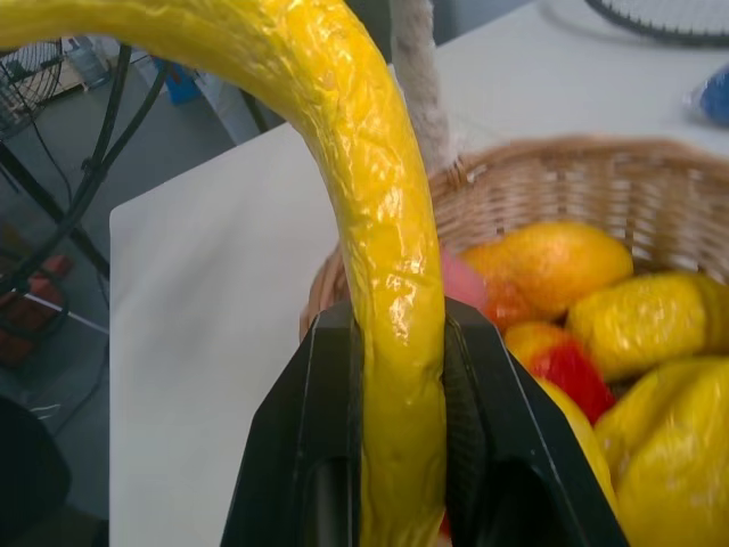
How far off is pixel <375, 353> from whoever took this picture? 7.3 cm
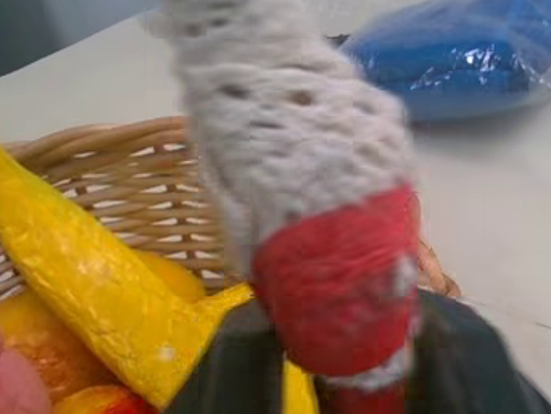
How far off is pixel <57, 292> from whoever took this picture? 19.5 cm
